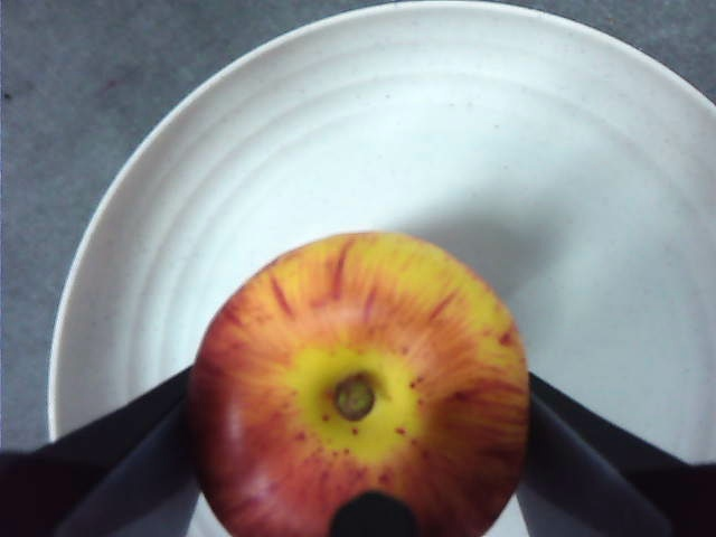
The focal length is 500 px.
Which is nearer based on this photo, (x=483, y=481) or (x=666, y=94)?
(x=483, y=481)

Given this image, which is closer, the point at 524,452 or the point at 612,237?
the point at 524,452

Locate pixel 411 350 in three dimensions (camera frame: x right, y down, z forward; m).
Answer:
(0.008, 0.014, 0.086)

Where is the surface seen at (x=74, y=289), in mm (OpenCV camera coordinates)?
(-86, 7, 149)

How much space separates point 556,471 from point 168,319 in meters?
0.111

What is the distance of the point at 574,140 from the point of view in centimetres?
15.0

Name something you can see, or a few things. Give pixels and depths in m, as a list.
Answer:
- apple (358, 391): 0.085 m
- plate (336, 133): 0.153 m

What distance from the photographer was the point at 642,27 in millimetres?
156

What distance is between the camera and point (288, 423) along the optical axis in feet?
0.275

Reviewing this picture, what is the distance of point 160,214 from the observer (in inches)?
5.97

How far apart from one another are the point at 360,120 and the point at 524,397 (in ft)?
0.316

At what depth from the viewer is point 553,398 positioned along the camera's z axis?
106 millimetres

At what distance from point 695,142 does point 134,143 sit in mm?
162

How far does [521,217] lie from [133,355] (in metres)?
0.122

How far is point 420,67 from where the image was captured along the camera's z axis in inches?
5.78

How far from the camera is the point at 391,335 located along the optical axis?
87 mm

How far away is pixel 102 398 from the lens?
147 mm
